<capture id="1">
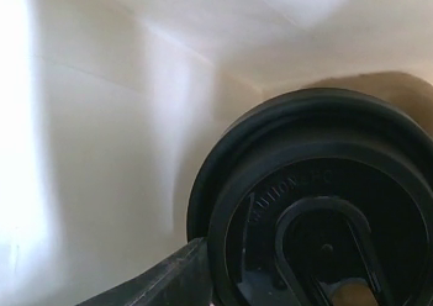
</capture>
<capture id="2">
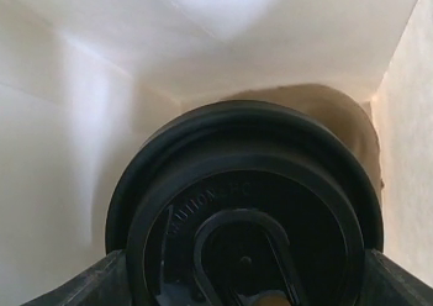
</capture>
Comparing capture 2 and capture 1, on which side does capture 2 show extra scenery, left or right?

right

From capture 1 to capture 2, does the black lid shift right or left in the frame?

left

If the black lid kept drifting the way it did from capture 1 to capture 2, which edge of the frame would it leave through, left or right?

left

